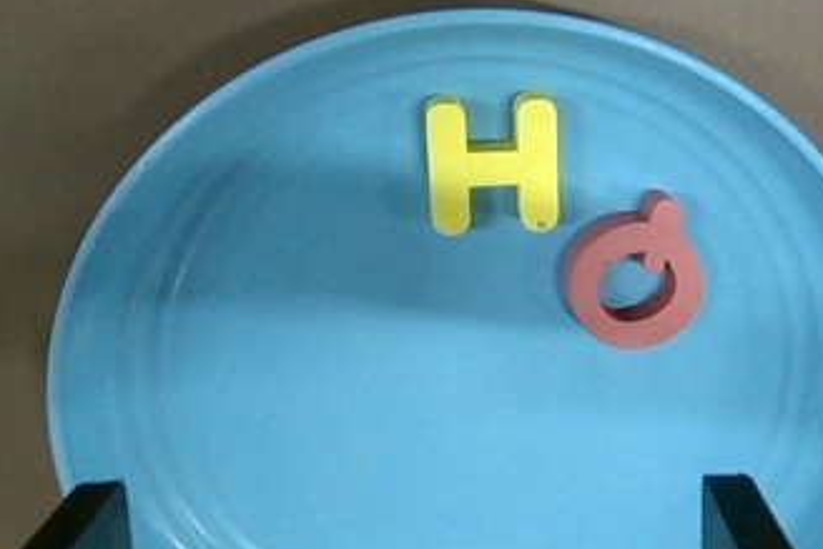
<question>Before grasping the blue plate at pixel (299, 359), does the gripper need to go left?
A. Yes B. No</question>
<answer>A</answer>
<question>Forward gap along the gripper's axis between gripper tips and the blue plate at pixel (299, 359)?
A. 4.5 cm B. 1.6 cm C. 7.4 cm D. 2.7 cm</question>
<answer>C</answer>
